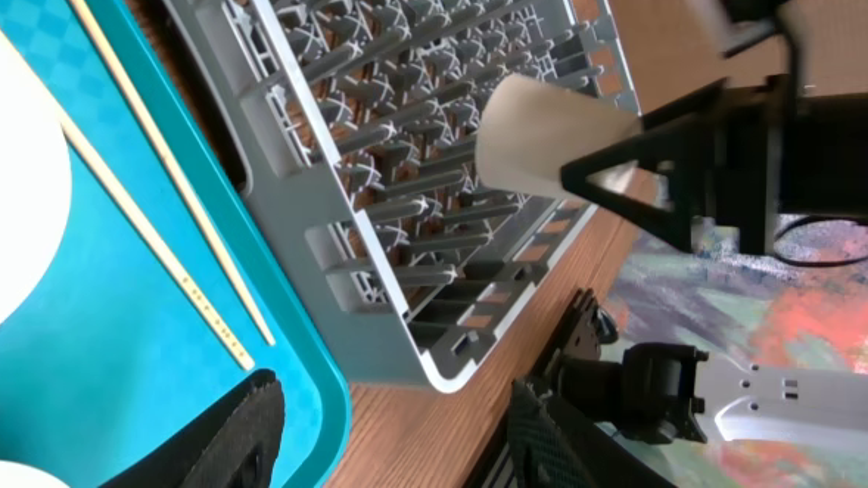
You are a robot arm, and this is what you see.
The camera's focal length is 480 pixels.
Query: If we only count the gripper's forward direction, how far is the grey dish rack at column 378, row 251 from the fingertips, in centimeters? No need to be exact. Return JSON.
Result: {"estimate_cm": 17}
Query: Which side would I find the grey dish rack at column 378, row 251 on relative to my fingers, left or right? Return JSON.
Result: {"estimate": "left"}
